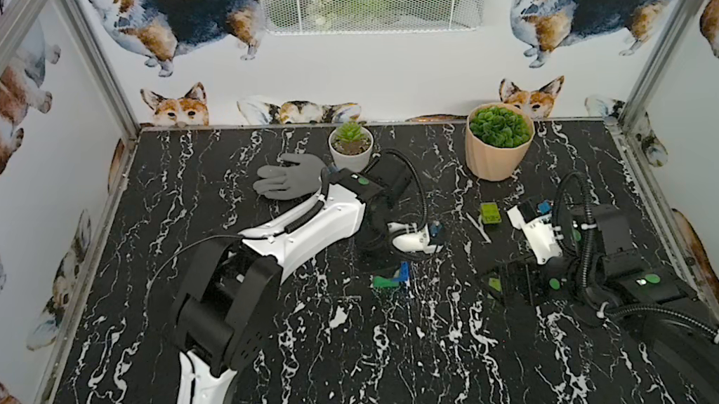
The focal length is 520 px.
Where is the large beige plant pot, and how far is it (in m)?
(499, 135), 1.067 m
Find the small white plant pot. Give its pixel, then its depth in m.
(350, 145), 1.095 m
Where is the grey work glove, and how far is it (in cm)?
(288, 181), 109.7 cm
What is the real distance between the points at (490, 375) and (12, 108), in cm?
89.3
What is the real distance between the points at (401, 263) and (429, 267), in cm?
18.4
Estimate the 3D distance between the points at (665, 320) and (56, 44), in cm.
105.8
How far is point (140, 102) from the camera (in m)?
1.223
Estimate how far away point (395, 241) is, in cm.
83.4
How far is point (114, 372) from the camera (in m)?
0.878
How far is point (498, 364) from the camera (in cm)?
88.3
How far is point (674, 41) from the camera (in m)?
1.081
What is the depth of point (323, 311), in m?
0.946
